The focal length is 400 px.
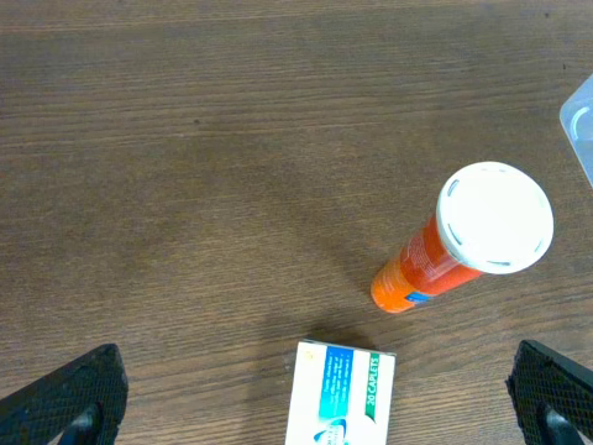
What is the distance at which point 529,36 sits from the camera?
0.310 metres

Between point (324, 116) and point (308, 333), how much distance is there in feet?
0.488

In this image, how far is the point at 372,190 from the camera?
265 mm

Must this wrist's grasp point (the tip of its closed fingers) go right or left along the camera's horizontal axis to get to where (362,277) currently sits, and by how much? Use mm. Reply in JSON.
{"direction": "right", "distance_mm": 36}

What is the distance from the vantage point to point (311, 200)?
0.263 metres

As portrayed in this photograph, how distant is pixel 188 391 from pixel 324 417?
0.080m

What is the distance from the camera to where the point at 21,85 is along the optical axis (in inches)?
11.62

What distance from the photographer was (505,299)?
0.240 meters

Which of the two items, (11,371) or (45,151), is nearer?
(11,371)

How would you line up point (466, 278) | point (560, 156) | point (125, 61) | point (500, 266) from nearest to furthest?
point (500, 266), point (466, 278), point (560, 156), point (125, 61)

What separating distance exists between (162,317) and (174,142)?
116 millimetres

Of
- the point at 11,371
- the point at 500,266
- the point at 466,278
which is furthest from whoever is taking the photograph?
the point at 11,371

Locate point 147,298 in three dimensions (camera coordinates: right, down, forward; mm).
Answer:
(-88, 45, 243)

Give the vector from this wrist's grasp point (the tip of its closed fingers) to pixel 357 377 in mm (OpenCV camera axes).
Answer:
(26, 44, 105)

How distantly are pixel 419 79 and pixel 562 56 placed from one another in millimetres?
122

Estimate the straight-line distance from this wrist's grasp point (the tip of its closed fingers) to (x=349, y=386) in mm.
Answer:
116

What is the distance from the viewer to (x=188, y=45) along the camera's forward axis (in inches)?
12.08

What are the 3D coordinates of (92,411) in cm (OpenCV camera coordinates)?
(-4.2, 3.9, 8.5)

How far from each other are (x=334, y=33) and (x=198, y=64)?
0.106 metres

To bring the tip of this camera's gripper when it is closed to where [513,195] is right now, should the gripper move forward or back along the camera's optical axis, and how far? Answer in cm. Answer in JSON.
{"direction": "forward", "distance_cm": 2.1}

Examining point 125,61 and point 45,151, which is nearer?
point 45,151

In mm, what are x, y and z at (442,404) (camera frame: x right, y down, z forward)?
(83, 103, 221)

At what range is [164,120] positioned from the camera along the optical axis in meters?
0.284

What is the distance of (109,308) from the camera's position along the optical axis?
241 millimetres

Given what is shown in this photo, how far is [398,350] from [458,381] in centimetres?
3.9

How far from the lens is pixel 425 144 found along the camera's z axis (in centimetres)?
27.7
